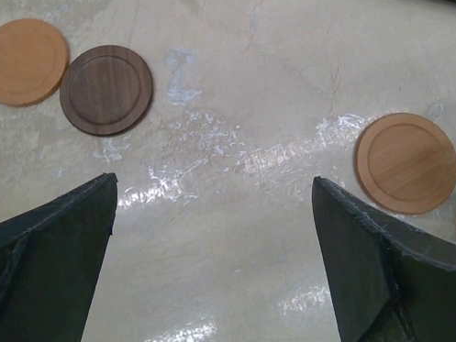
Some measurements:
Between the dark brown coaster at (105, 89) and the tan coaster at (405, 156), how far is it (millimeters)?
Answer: 282 mm
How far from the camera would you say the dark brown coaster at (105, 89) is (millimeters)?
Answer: 337 mm
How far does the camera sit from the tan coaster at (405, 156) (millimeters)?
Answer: 317 mm
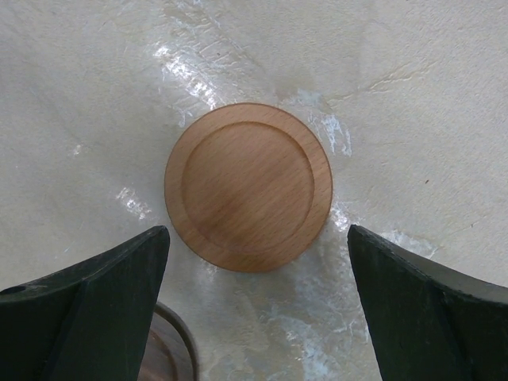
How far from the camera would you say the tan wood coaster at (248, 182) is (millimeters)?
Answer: 167 mm
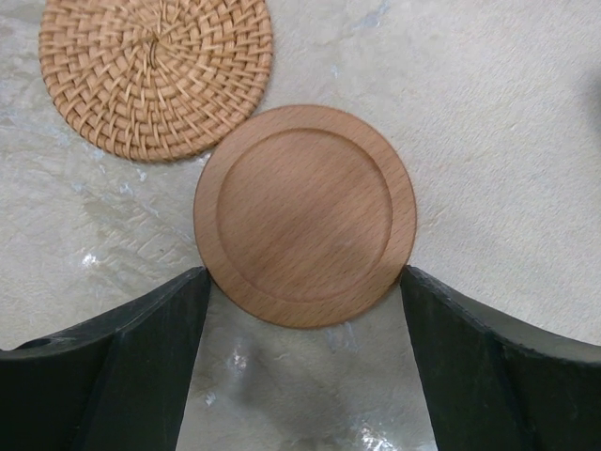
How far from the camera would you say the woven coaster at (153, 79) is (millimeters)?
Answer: 151 mm
